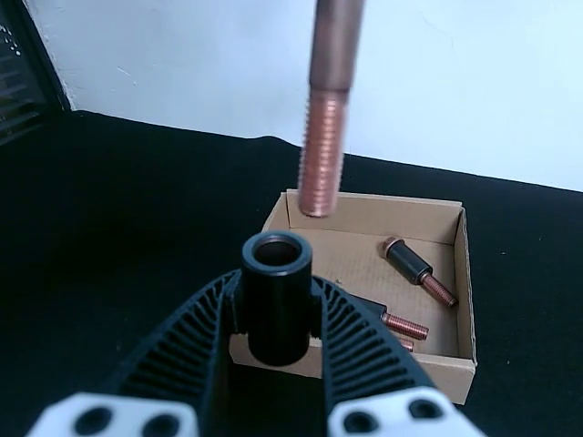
open gripper how much for the black sleeve? Give it in cm. Format: JSON
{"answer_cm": 2.0}
Measure the black sleeve for me, longest side. Give it in cm. Format: JSON
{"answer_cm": 4.2}
